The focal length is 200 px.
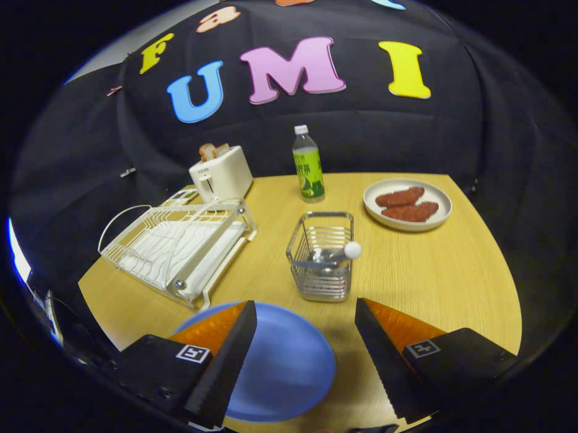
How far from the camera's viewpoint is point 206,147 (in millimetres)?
561

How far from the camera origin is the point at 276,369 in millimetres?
166

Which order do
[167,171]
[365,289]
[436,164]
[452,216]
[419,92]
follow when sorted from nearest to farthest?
[365,289], [452,216], [419,92], [436,164], [167,171]

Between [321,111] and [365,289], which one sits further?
[321,111]

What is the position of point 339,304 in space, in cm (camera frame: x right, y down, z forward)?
(6.5, 13.4, 23.9)

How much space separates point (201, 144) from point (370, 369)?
97.4 cm

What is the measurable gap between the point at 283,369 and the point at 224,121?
86.3 cm

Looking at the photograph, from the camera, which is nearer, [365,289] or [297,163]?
[365,289]

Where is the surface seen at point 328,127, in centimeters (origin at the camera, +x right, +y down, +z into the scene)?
(12.9, -35.7, 62.9)

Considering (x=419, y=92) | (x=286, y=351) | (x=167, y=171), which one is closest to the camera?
(x=286, y=351)

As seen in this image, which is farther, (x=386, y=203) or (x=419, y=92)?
(x=419, y=92)

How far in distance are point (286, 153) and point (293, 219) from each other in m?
0.39

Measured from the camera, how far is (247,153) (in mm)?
765

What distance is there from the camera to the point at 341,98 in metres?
0.55

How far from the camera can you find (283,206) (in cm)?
52.2

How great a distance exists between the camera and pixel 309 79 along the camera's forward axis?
529mm

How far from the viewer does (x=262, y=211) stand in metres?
0.52

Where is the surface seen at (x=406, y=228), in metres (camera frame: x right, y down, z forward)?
(0.214, 0.024, 0.325)

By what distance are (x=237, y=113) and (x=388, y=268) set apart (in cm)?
75.7

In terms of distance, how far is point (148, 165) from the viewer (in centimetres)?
90.5

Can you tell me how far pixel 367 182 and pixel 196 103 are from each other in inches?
30.46

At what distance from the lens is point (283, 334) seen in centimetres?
20.8

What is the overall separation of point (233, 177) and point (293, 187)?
7.28 inches
